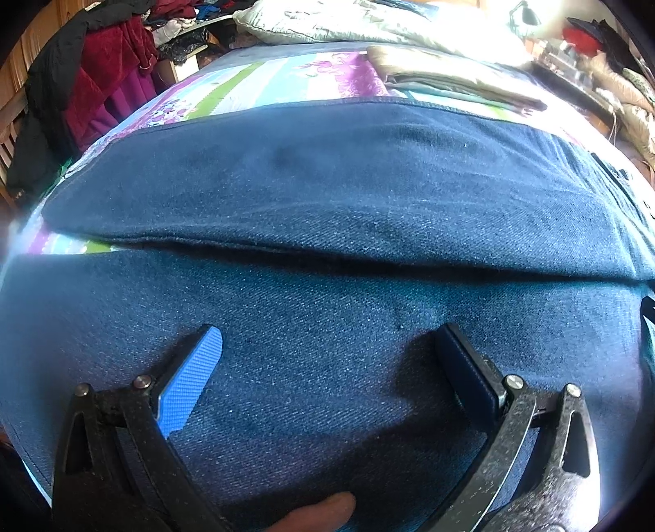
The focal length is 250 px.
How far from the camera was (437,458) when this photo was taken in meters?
0.066

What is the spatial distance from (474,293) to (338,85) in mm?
324

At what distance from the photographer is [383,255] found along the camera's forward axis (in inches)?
3.79

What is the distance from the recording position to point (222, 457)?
0.070 metres

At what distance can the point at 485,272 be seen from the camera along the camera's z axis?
0.099m

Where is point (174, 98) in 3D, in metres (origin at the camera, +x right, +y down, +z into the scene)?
(-0.284, -0.316, 0.347)

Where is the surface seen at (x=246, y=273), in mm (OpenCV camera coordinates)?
(-36, 6, 116)

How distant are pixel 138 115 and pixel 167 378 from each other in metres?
0.563

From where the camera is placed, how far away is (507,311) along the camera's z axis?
0.091m

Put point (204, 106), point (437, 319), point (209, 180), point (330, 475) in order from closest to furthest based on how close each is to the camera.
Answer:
point (330, 475)
point (437, 319)
point (209, 180)
point (204, 106)

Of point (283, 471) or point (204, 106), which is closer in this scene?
point (283, 471)

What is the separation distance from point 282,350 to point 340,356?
0.92 inches

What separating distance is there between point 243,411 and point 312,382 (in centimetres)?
3.0

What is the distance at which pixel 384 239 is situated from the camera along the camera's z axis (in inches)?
3.82

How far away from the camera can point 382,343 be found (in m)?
0.095

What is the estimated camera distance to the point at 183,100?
0.327 meters

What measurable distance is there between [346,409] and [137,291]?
0.413ft

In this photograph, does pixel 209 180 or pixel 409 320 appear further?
pixel 209 180

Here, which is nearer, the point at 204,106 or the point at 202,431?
the point at 202,431

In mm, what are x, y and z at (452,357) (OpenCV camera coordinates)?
(50, 36, 81)

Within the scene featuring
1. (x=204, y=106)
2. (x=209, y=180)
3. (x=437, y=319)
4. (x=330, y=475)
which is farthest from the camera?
(x=204, y=106)

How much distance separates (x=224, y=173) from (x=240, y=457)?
0.161 m

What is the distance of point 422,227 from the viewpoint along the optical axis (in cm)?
9.6
